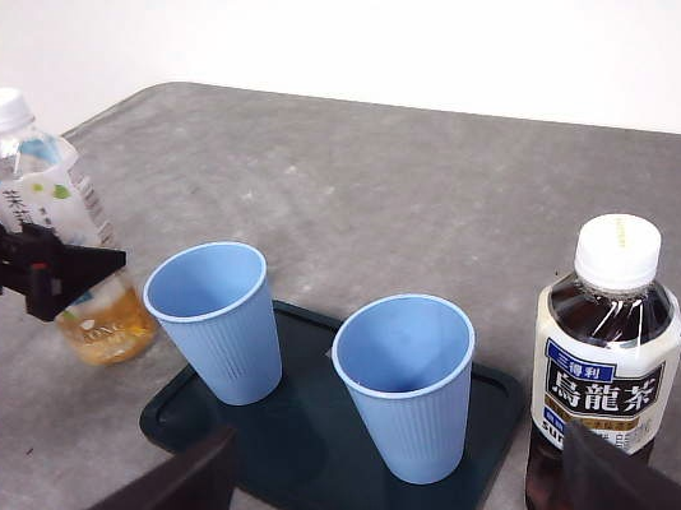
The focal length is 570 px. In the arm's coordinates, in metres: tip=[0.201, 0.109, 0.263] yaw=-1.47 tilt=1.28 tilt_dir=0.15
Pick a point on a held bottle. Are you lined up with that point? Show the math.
Held bottle: at (59, 216)
Going straight down, the gripper lands: below the picture
Gap right in the picture: about -0.239 m
Gap up in the picture: about 0.257 m
Picture right, in the arm's axes = (cos(yaw), sin(yaw)) = (cos(-1.47), sin(-1.47)) = (0.101, -0.995)
Picture up, in the arm's axes = (-sin(yaw), cos(yaw)) = (0.995, 0.101)
Move = gap right * picture right + gap up * picture up = -0.239 * (0.101, -0.995) + 0.257 * (0.995, 0.101) = (0.232, 0.264) m
Target = tip + move = (0.201, 0.109) + (0.232, 0.264) = (0.433, 0.373) m
Distance to move = sqrt(0.232^2 + 0.264^2) = 0.351 m
Lined up (within 0.02 m)? 0.351 >= 0.02, so no
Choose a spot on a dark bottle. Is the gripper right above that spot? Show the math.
Dark bottle: at (608, 381)
Going straight down, the gripper lands: below the picture
Gap right in the picture: about 0.072 m
Gap up in the picture: about 0.090 m
Picture right, in the arm's axes = (cos(yaw), sin(yaw)) = (cos(-1.47), sin(-1.47)) = (0.101, -0.995)
Picture up, in the arm's axes = (-sin(yaw), cos(yaw)) = (0.995, 0.101)
Move = gap right * picture right + gap up * picture up = 0.072 * (0.101, -0.995) + 0.090 * (0.995, 0.101) = (0.097, -0.063) m
Target = tip + move = (0.201, 0.109) + (0.097, -0.063) = (0.298, 0.046) m
Distance to move = sqrt(0.097^2 + (-0.063)^2) = 0.116 m
Lined up (within 0.02 m)? 0.116 >= 0.02, so no
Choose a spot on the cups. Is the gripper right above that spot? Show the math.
Cups: at (219, 319)
Going straight down, the gripper lands: below the picture
Gap right in the picture: about -0.138 m
Gap up in the picture: about 0.206 m
Picture right, in the arm's axes = (cos(yaw), sin(yaw)) = (cos(-1.47), sin(-1.47)) = (0.101, -0.995)
Picture up, in the arm's axes = (-sin(yaw), cos(yaw)) = (0.995, 0.101)
Move = gap right * picture right + gap up * picture up = -0.138 * (0.101, -0.995) + 0.206 * (0.995, 0.101) = (0.191, 0.158) m
Target = tip + move = (0.201, 0.109) + (0.191, 0.158) = (0.392, 0.267) m
Distance to move = sqrt(0.191^2 + 0.158^2) = 0.248 m
Lined up (within 0.02 m)? 0.248 >= 0.02, so no
